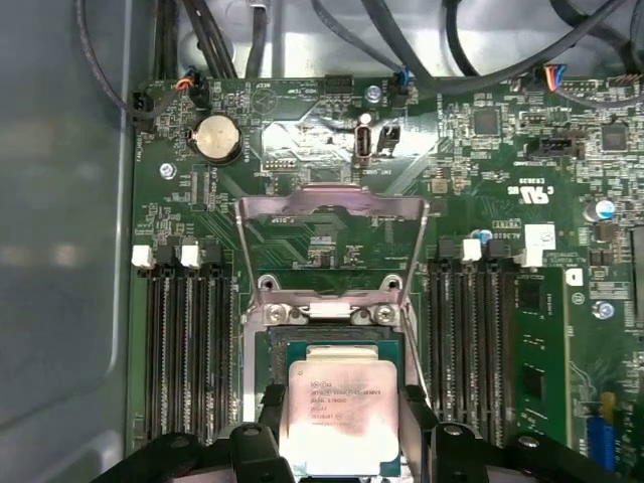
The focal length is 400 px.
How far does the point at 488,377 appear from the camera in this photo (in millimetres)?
170

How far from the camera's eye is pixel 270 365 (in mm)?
173

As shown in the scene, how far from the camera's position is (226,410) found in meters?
0.17

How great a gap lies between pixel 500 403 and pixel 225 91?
18.6 centimetres

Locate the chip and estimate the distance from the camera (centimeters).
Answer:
(341, 429), 15.4 centimeters

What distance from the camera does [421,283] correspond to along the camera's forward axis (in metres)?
0.18

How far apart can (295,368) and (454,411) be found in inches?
2.86

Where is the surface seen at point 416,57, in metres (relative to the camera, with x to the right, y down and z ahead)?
(0.038, -0.073, 0.155)

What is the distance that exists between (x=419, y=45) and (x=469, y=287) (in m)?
0.12

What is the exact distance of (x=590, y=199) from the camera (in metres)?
0.18

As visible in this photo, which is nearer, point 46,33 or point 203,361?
point 46,33

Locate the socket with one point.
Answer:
(279,352)

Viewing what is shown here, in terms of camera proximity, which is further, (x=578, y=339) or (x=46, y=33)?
(x=578, y=339)

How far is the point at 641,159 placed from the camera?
180 mm

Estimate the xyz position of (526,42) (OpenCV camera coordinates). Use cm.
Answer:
(10.4, -10.2, 19.8)

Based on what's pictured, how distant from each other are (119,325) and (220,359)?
0.05 m

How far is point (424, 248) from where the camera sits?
17.8 centimetres

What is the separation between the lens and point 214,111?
0.18 meters

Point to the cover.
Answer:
(333, 199)

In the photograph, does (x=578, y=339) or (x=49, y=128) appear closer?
(x=49, y=128)
